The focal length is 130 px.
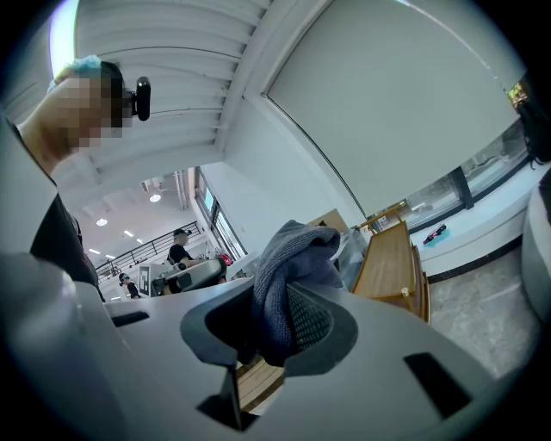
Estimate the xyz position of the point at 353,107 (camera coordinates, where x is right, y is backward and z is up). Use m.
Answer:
(0.672, -0.796, 0.914)

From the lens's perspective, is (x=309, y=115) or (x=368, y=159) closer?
(x=368, y=159)

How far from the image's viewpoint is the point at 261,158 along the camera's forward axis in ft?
5.02

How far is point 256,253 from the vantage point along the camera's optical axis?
1950 millimetres

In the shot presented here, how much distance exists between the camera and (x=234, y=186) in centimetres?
226.5

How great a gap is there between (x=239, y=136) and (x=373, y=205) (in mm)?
1858

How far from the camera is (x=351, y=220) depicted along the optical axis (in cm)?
100.8

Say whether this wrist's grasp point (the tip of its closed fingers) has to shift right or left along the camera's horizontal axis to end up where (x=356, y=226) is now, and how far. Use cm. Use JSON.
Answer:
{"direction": "right", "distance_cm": 69.1}

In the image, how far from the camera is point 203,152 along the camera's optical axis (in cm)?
191.5

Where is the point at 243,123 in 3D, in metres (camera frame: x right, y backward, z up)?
(-0.409, -1.513, 1.246)

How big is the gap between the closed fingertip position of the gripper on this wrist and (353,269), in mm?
843

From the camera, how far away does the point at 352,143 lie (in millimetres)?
943

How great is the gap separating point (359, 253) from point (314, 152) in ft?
3.24

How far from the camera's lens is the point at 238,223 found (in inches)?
106.91

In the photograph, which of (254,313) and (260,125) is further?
(260,125)

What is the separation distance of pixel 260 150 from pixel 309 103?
2.496 ft

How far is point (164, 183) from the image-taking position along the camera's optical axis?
4.92 m

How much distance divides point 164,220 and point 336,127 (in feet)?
24.75

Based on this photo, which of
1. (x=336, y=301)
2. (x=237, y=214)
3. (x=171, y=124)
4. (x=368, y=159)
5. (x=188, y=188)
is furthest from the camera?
(x=188, y=188)

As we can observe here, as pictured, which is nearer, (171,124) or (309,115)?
(309,115)

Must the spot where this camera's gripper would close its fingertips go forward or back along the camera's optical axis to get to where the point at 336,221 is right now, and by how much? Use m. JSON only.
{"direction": "forward", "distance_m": 1.003}

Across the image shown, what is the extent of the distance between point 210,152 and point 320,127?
180.2 centimetres

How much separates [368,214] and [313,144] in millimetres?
888

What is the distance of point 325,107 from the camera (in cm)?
95.3

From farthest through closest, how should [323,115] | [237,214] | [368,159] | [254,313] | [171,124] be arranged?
[237,214]
[171,124]
[323,115]
[368,159]
[254,313]

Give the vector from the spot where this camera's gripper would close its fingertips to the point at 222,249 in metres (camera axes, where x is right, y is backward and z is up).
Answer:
(-2.172, -5.131, -1.382)

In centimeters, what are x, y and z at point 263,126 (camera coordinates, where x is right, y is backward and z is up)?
(-10.9, -130.0, 101.8)
